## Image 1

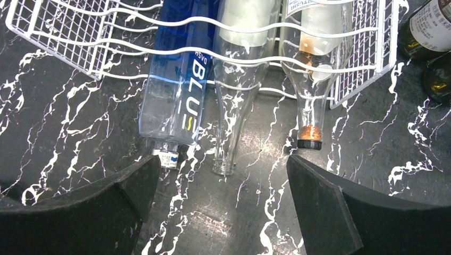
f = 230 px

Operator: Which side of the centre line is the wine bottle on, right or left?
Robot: right
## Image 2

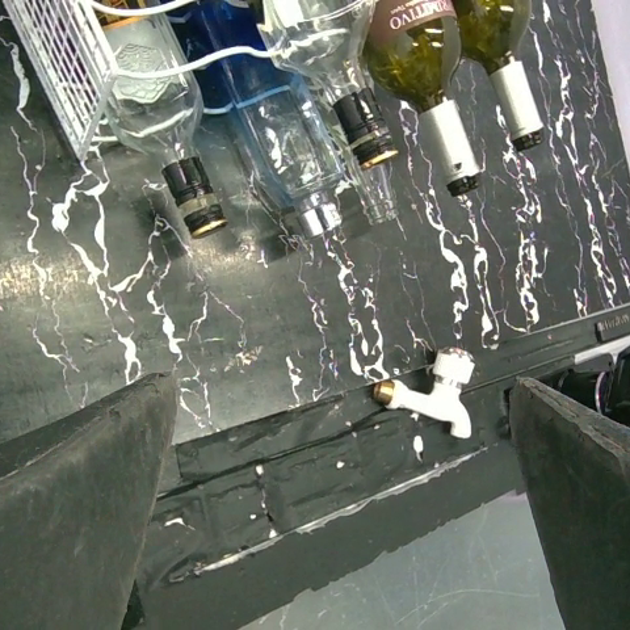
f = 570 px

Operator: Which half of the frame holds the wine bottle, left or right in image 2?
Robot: right
